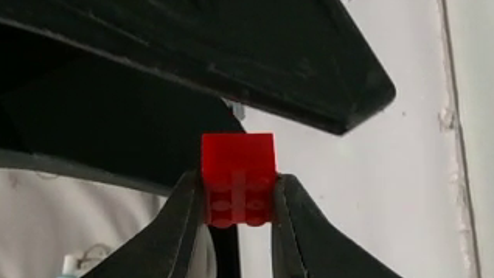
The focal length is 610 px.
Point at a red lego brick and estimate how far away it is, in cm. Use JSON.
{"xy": [238, 160], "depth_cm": 13.1}
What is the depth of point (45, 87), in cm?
16.1
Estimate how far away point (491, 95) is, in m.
0.35
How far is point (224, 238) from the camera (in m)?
1.13
